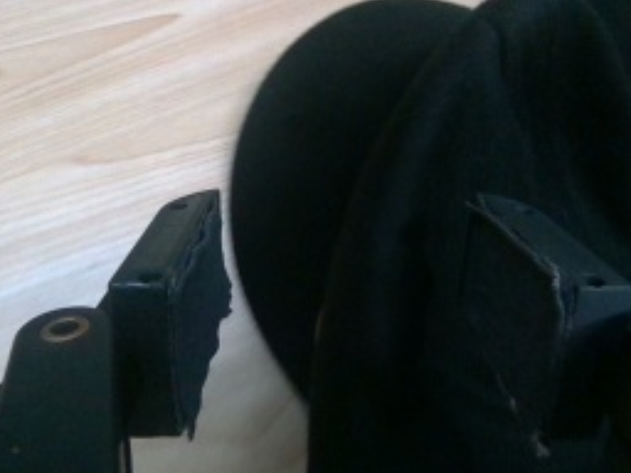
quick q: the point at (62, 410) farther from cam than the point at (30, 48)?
no

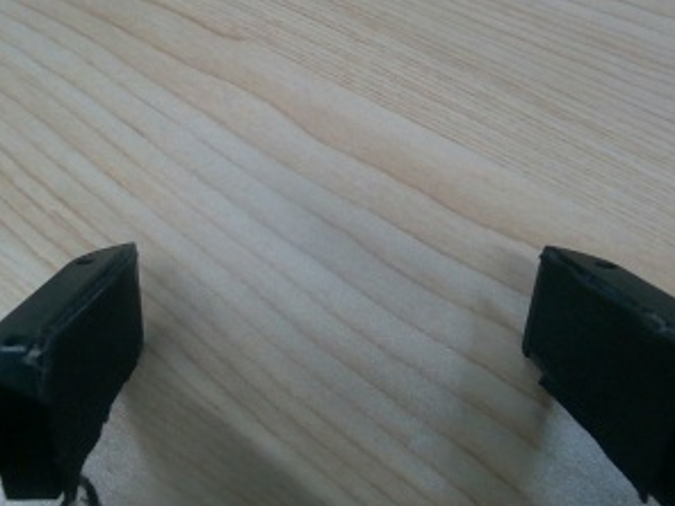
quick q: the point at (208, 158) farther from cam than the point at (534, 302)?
yes

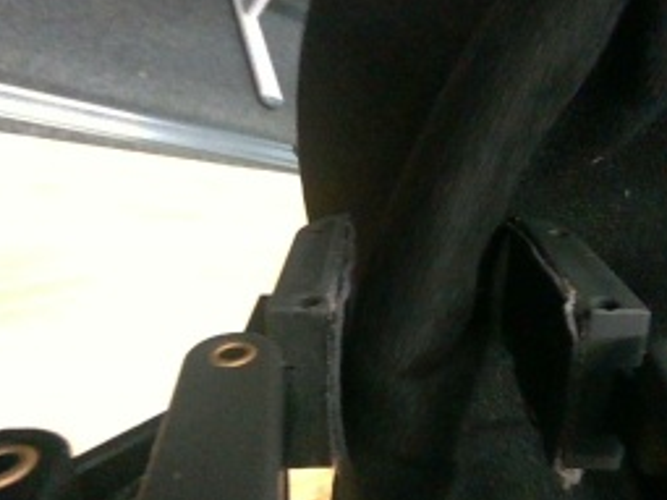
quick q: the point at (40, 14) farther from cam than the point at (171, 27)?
no

